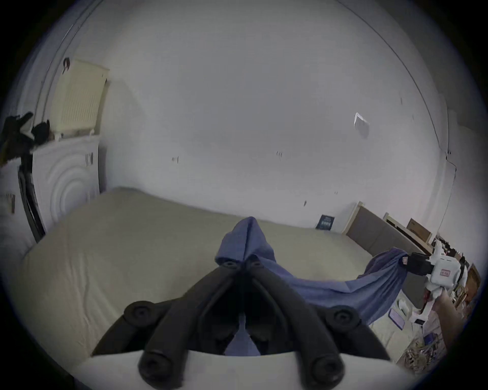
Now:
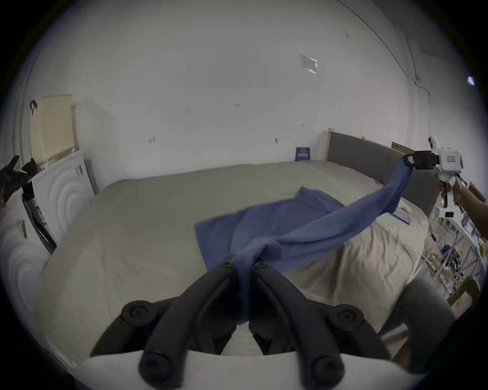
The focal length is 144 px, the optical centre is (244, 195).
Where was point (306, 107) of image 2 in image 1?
[347, 174]
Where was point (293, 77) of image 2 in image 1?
[346, 136]
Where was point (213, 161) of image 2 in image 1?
[228, 207]
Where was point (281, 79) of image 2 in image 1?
[333, 135]
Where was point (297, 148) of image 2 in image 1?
[322, 216]
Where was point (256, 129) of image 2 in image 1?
[288, 186]
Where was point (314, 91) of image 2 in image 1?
[361, 158]
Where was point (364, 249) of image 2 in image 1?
out of view
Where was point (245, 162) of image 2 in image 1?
[263, 218]
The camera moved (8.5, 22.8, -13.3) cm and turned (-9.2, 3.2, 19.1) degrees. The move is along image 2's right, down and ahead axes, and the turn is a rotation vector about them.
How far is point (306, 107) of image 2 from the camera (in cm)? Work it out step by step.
In image 1: (347, 174)
Lens distortion: too large to triangulate
Depth by eye: about 107.0 cm
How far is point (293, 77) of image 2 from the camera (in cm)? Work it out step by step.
In image 1: (346, 136)
Lens distortion: too large to triangulate
Depth by eye: about 90.3 cm
